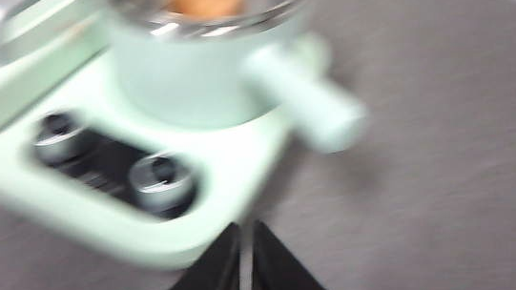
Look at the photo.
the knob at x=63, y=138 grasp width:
3.6 cm
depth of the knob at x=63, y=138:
28.6 cm
